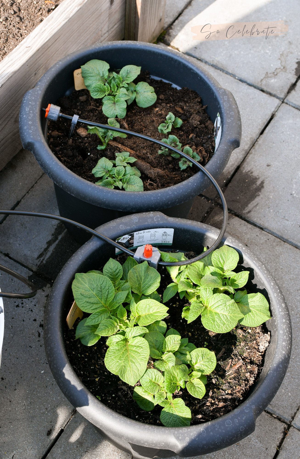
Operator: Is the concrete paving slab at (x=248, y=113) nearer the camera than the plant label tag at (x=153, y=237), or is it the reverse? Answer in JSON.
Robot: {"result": "plant label tag"}
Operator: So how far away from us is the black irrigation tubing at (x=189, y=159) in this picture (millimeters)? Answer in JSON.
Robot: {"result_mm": 934}
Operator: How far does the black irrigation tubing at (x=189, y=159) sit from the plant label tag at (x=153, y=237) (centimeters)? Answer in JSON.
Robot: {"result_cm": 15.7}
